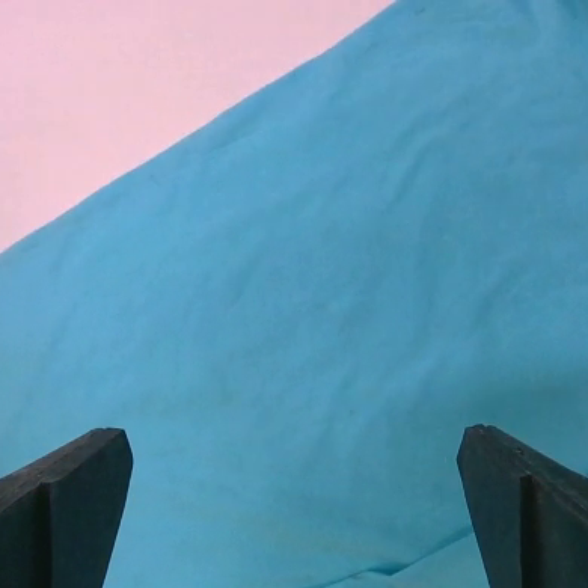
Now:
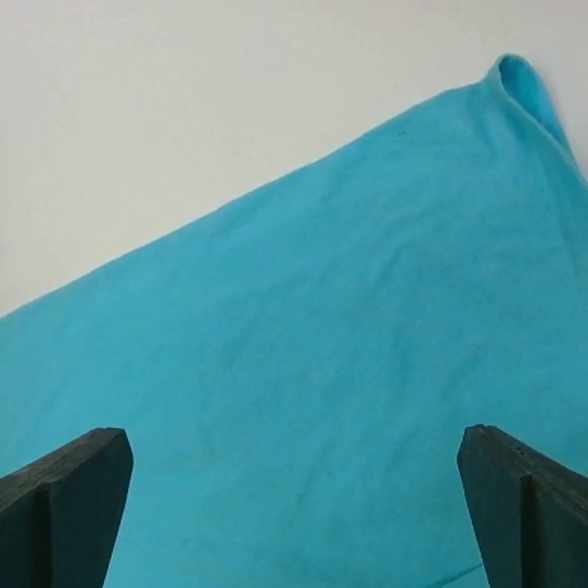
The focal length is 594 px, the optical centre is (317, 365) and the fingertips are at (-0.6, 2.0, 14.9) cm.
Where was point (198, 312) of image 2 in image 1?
[200, 239]
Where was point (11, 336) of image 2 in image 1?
[8, 276]
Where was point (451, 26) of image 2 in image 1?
out of view
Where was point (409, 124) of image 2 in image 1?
out of view
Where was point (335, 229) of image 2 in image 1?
[347, 134]
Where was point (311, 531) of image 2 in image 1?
[334, 472]
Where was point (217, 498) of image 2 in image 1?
[233, 439]
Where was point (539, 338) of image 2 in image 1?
[587, 249]
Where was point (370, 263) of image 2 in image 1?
[388, 171]
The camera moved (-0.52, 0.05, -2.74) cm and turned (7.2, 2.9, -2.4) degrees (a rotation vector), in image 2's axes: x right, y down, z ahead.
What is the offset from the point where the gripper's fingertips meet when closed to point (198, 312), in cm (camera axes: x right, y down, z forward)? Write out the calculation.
In image 1: (200, 239)
Lens distortion: small
Without the rotation = (200, 239) rotated by (-7.2, -2.9, 2.4) degrees = (175, 309)
Parallax in x = 175 - 198 = -23 px
Pixels from centre = 175 - 317 = -142 px
Depth = (focal length * move right - pixels from centre * move ahead) / parallax = (594 * (-0.52) - (-142) * (-2.74)) / (-23) = (-308.88 - 389.08) / (-23) = -697.96 / (-23) = 30.3 cm
Right of the camera = (x - centre x) * depth / focal length = (198 - 317) * 30.3 / 594 = -6.1 cm
Down from the camera = (y - centre y) * depth / focal length = (312 - 365) * 30.3 / 594 = -2.7 cm
Offset = (right, down, depth) - fingertips = (-6.1, -2.7, 30.3) - (-0.6, 2.0, 14.9) = (-5.5, -4.7, 15.4) cm
Between the fingers? no
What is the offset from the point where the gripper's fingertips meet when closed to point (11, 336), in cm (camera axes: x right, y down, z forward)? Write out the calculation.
In image 1: (8, 276)
Lens distortion: small
Without the rotation = (8, 276) rotated by (-7.2, -2.9, 2.4) degrees = (-25, 336)
Parallax in x = -25 - 11 = -36 px
Pixels from centre = -25 - 317 = -342 px
Depth = (focal length * move right - pixels from centre * move ahead) / parallax = (594 * (-0.52) - (-342) * (-2.74)) / (-36) = (-308.88 - 937.08) / (-36) = -1245.96 / (-36) = 34.6 cm
Right of the camera: about -18.0 cm
Down from the camera: about -1.7 cm
Offset = (right, down, depth) - fingertips = (-18.0, -1.7, 34.6) - (-0.6, 2.0, 14.9) = (-17.4, -3.7, 19.7) cm
Between the fingers? no
